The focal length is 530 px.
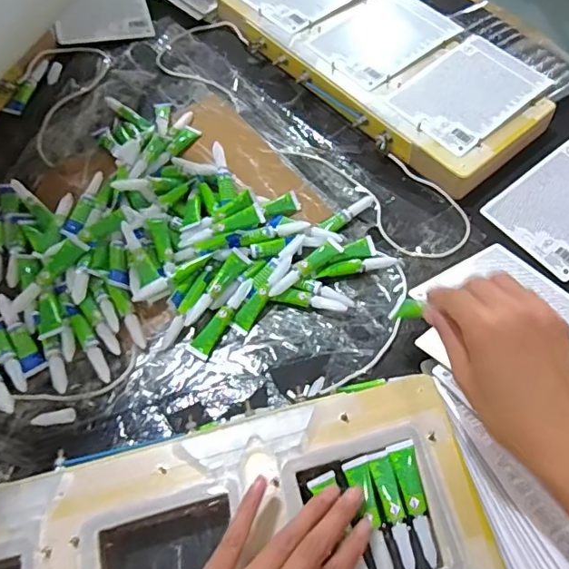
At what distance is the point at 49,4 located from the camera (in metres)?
0.524

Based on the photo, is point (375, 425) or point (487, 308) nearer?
point (487, 308)

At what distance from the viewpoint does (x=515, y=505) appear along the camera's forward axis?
1.135ft

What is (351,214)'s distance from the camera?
1.737 ft

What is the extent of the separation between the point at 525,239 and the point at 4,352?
1.602 ft

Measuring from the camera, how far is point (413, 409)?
39.7 centimetres

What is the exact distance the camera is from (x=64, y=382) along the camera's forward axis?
475mm

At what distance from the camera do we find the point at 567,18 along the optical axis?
5.921 feet

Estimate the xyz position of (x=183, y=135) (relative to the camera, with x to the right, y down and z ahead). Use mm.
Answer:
(-108, -165, 600)

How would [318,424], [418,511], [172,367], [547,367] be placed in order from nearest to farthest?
[547,367]
[418,511]
[318,424]
[172,367]

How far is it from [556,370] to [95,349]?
37.0cm

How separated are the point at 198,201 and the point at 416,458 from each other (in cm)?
31.3

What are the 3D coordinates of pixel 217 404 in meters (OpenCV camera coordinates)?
(-0.053, 0.100, 0.458)

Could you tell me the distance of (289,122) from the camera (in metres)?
0.615

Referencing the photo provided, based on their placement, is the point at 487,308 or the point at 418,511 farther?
the point at 418,511

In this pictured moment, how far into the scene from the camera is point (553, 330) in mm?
290

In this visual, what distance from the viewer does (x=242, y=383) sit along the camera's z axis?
46.6 cm

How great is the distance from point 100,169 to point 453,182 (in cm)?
36.8

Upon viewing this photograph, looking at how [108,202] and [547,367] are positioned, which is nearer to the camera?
[547,367]

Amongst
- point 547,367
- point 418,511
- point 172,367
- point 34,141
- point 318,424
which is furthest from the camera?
point 34,141

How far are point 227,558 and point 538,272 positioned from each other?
0.364m

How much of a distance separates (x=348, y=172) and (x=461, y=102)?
0.146m

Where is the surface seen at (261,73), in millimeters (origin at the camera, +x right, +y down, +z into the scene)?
(-25, -263, 660)
